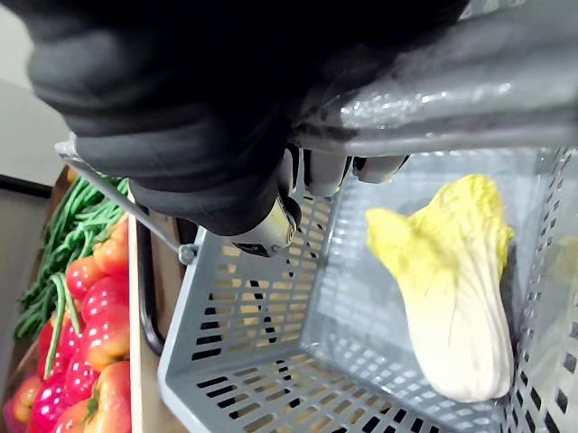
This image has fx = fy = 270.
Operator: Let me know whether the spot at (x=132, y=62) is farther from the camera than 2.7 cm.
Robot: yes
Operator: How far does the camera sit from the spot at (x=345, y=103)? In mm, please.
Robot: Its depth is about 61 mm.
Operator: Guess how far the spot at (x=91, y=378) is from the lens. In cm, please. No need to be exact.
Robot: 36 cm.
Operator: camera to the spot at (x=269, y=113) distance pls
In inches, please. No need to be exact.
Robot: That's 2 in.
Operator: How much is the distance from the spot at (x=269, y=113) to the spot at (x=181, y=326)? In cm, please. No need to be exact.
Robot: Just about 24 cm.
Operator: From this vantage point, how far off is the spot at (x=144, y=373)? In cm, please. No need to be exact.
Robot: The spot at (x=144, y=373) sits about 30 cm away.
